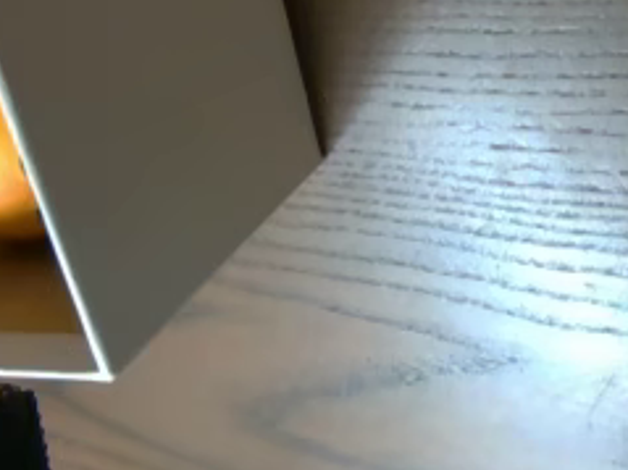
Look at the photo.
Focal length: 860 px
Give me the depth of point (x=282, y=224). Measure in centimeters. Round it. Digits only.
27

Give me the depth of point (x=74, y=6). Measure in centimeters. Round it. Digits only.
16

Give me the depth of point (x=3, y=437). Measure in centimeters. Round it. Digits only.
10

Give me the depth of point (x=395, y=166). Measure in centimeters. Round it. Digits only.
25

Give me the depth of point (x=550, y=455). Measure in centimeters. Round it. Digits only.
28

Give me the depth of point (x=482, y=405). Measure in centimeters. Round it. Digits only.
28

